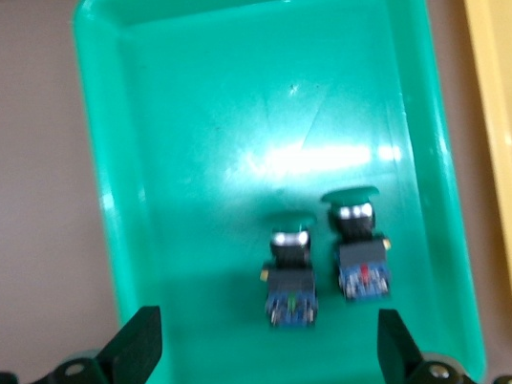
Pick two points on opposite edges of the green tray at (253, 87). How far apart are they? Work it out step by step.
Actual span ~ 25.0 cm
Edges: (105, 218), (451, 161)
Span in the image = sqrt((451 - 105)**2 + (218 - 161)**2) = 351 px
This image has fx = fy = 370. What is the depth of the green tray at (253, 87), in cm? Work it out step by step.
Distance from the camera = focal length * actual span / span in the image = 370 * 25.0 / 351 = 26.4 cm
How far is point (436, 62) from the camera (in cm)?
26.5
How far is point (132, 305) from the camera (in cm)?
26.1
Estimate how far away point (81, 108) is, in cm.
28.5
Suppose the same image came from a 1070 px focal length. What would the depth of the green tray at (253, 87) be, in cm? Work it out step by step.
Distance from the camera = focal length * actual span / span in the image = 1070 * 25.0 / 351 = 76.2 cm
